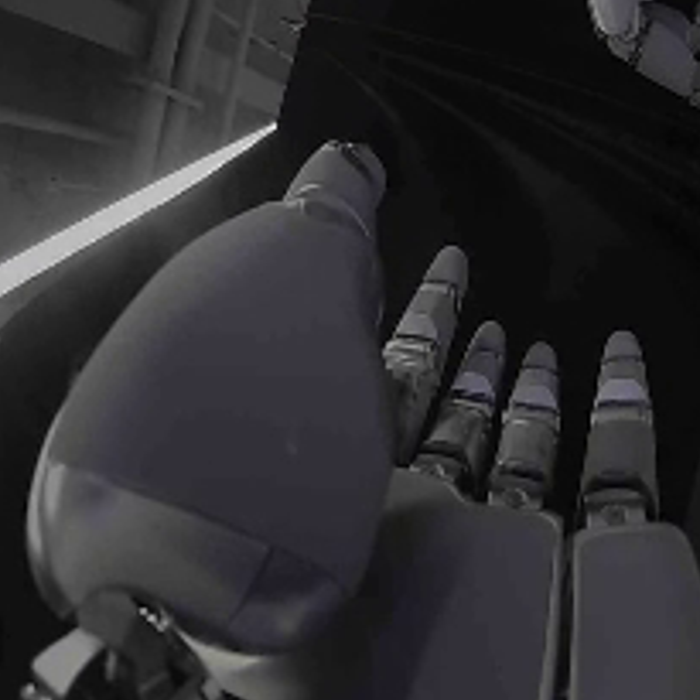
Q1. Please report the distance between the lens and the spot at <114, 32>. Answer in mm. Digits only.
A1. 1928

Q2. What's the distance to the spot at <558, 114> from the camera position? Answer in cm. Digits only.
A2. 99.6

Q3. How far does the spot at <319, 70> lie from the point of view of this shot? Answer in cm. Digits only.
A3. 134.3

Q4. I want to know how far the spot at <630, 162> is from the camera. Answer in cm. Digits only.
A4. 89.1

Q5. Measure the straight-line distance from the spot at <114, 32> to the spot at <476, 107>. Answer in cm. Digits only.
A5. 193.0

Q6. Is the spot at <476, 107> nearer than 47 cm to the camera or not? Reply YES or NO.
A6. NO

